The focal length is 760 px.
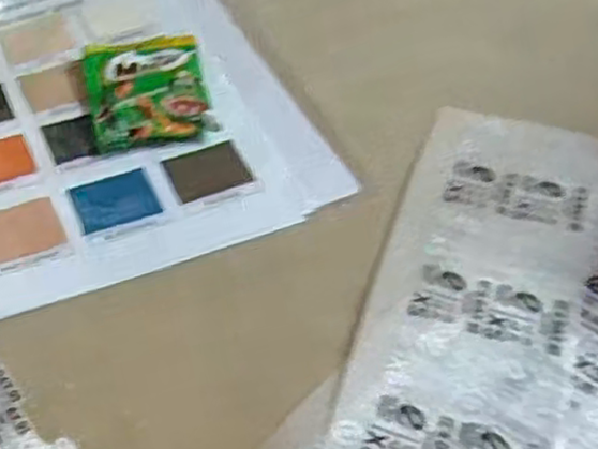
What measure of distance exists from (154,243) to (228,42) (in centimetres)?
19.4

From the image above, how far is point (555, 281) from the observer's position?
1.449 ft

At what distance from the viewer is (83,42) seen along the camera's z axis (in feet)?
1.866

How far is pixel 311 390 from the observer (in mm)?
387

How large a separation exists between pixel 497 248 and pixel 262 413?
0.173 meters

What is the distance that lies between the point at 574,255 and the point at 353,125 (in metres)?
0.163

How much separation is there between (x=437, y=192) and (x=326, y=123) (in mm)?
92

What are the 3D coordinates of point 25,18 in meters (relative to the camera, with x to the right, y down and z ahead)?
(-0.212, -0.159, 0.584)

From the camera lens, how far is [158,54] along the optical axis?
1.808 ft

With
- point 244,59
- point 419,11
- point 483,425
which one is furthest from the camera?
point 419,11

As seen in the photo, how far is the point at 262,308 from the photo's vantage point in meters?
0.420

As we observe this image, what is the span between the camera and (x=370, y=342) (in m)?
0.409

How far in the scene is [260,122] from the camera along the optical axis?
1.699 ft

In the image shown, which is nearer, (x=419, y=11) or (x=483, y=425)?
(x=483, y=425)

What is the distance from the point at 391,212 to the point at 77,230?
190mm

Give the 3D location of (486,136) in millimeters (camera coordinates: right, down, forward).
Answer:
(117, -55, 520)

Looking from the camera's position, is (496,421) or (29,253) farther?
(29,253)

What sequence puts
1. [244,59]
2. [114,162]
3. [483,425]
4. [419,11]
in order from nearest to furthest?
[483,425] < [114,162] < [244,59] < [419,11]

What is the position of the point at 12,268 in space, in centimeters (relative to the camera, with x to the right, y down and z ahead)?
(-16.8, 2.5, 42.8)

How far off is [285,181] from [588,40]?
26.5 cm

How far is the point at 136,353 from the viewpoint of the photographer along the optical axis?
39.6cm

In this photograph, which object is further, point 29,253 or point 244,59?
point 244,59

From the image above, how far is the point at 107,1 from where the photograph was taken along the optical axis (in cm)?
59.2
